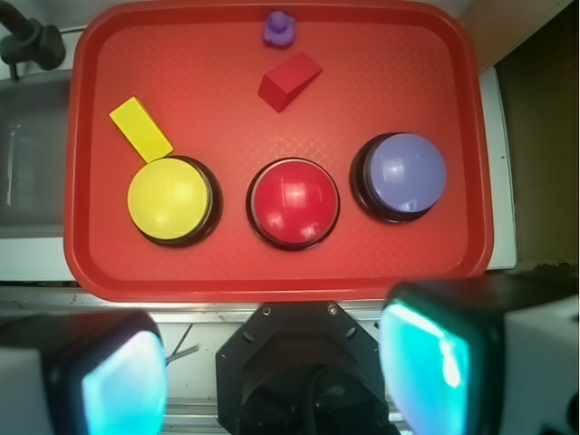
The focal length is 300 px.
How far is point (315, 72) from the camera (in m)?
0.295
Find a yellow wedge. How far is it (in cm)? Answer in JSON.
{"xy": [140, 129], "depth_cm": 27.7}
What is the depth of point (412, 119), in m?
0.301
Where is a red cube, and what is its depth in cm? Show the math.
Position in the image: (288, 81)
Edge pixels: (265, 101), (308, 57)
Size in pixels = √((308 − 265)² + (101 − 57)²) = 62 px
Physical size ≈ 6.3 cm
Depth = focal length × physical size / size in pixels = 300 × 6.3 / 62 = 30.5 cm
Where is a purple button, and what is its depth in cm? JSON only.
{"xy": [403, 174], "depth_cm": 26.1}
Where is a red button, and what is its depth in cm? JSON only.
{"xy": [294, 201], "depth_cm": 25.5}
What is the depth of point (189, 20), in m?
0.302
